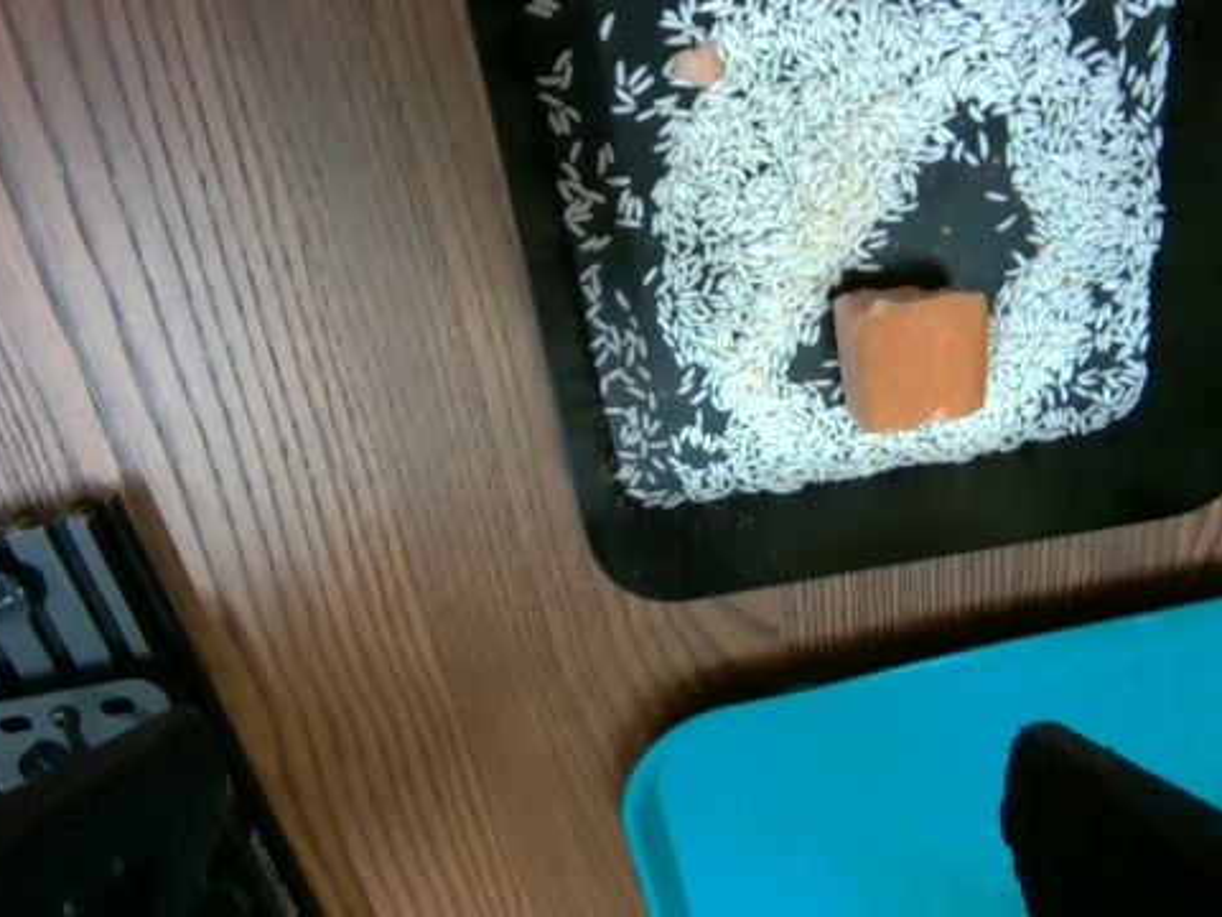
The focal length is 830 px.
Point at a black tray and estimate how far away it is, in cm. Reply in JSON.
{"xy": [1136, 472], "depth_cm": 26.2}
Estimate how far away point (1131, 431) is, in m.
0.259
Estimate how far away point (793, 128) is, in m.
0.219
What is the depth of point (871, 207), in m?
0.229
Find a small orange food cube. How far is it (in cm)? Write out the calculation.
Position in the image: (910, 332)
Opposite edges: (841, 360), (986, 360)
Span in the image = 986 - 841 = 145 px
True span ≈ 3.9 cm
Distance = focal length · true span / span in the image = 830 · 3.9 / 145 = 22.3 cm
